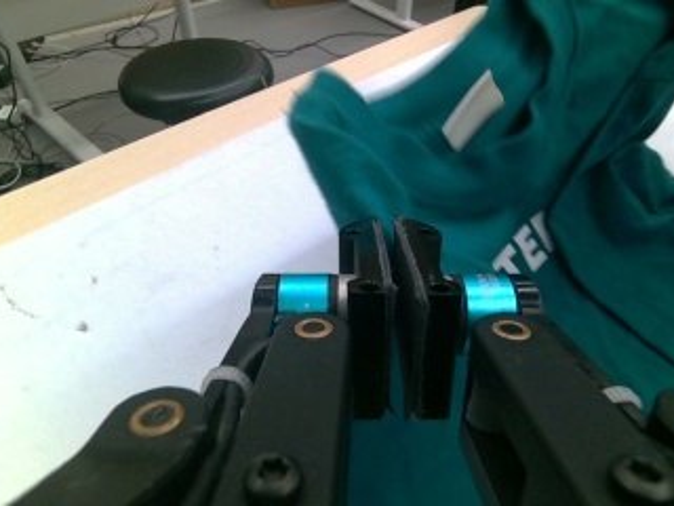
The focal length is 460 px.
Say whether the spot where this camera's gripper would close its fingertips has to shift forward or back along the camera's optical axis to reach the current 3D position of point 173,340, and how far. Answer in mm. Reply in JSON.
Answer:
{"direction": "forward", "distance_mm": 130}

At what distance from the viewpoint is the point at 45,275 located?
0.887 feet

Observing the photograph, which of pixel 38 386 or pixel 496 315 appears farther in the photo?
pixel 38 386

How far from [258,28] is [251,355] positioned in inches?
93.83

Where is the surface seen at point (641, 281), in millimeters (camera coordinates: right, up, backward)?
(178, -17, -263)

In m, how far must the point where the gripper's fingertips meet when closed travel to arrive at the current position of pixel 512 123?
0.11

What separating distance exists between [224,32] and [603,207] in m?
2.22

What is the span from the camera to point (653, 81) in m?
0.21

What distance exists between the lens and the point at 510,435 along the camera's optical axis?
6.1 cm

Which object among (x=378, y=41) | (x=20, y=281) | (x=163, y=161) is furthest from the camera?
(x=378, y=41)

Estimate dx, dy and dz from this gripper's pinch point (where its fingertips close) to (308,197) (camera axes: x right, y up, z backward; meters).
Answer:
(-0.032, 0.041, -0.207)

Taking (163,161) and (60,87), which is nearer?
(163,161)

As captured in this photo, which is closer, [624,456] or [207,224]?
[624,456]

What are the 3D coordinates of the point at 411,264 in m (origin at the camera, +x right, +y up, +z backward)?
(0.015, -0.002, -0.093)

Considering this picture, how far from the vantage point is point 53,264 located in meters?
0.28

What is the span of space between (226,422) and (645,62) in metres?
0.24

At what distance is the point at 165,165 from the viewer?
1.169 feet

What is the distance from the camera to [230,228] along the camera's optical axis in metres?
0.30

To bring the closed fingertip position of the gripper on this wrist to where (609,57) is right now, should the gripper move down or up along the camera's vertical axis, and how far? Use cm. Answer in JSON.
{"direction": "up", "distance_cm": 8.8}

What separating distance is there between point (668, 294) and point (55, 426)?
327 millimetres

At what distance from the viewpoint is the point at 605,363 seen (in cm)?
23.0

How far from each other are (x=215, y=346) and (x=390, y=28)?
7.498ft

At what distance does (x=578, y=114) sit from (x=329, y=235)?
0.506ft

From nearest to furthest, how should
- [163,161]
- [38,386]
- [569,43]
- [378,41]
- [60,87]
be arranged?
1. [569,43]
2. [38,386]
3. [163,161]
4. [60,87]
5. [378,41]

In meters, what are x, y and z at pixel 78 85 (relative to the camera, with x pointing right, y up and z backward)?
(-1.008, 0.654, -1.792)

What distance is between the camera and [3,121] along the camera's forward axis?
1.55 metres

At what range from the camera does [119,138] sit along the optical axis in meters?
1.55
